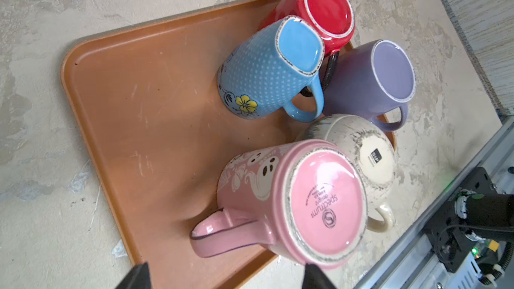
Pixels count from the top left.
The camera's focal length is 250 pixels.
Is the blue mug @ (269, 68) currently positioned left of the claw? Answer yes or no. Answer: no
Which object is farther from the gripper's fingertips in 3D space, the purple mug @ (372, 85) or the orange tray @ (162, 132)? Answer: the purple mug
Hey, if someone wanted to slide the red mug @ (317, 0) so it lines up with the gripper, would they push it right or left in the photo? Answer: left
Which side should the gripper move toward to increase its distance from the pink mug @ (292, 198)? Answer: left
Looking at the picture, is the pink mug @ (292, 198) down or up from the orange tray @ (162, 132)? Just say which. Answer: down
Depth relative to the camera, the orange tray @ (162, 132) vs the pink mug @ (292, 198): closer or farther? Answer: farther
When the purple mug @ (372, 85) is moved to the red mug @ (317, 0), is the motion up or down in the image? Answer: up
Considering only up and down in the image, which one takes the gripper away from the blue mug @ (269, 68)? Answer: down
